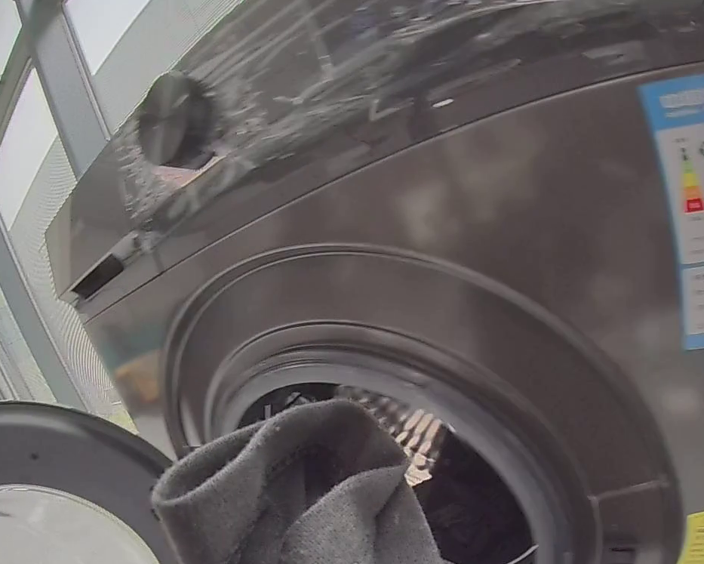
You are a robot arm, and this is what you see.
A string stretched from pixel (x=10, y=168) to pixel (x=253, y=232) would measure 232.8 cm.
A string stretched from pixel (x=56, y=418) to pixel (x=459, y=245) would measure 38.4 cm.
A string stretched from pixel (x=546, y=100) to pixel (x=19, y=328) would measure 282.0 cm.
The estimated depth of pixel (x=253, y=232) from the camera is 23.5 cm.
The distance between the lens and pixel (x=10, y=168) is 166.4 cm.
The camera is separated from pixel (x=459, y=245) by 18.6 cm.
